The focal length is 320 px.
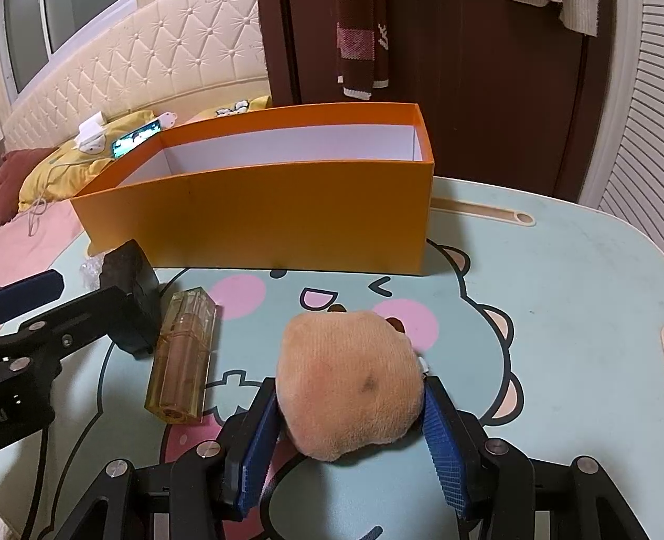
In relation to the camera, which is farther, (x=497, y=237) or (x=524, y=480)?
(x=497, y=237)

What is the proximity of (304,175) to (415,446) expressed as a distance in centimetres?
12.2

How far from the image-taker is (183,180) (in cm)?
15.1

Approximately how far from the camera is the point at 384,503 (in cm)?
9.0

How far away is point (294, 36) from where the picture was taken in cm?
60.9

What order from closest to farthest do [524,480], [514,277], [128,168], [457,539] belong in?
[524,480] < [457,539] < [514,277] < [128,168]

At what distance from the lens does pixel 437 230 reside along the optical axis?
20.7 cm

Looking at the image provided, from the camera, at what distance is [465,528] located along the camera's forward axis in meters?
0.078

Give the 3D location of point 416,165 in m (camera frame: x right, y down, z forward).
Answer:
(0.035, -0.045, 0.130)

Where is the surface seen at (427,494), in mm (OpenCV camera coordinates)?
(33, 78, 90)

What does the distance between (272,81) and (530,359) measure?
791mm

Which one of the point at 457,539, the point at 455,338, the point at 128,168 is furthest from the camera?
the point at 128,168

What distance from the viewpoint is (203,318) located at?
0.152 meters

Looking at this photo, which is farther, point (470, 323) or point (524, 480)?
point (470, 323)

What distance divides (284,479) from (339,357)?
0.053 m

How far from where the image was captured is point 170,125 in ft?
2.465

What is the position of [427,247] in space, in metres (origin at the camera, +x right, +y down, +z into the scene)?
(0.058, -0.015, 0.193)

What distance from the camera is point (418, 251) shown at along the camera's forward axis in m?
0.163

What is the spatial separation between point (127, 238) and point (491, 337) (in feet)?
0.748

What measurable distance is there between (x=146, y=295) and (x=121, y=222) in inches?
2.69

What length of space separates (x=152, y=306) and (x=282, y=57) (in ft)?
2.338

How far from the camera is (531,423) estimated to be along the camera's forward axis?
0.104 meters

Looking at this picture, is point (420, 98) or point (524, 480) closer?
point (524, 480)
